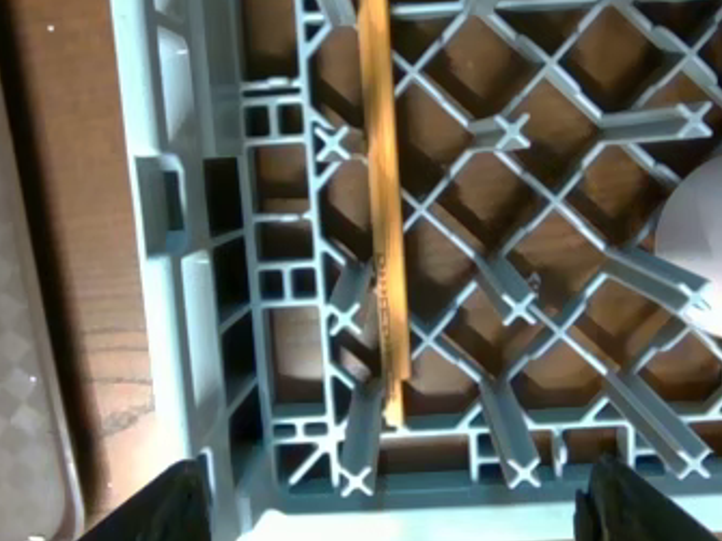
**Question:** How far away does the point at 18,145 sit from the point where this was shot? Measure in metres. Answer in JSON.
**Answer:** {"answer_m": 0.31}

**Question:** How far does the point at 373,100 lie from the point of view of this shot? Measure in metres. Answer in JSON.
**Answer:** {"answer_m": 0.27}

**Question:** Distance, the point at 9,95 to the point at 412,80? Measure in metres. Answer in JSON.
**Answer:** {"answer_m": 0.17}

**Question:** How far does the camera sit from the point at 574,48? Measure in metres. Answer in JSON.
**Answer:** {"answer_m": 0.28}

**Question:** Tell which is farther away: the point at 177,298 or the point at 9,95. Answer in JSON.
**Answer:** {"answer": "point at 9,95"}

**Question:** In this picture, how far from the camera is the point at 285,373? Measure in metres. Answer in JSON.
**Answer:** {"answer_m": 0.31}

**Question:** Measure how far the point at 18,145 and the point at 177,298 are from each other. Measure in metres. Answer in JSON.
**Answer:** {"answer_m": 0.15}

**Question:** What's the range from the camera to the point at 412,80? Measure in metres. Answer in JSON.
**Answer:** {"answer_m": 0.27}

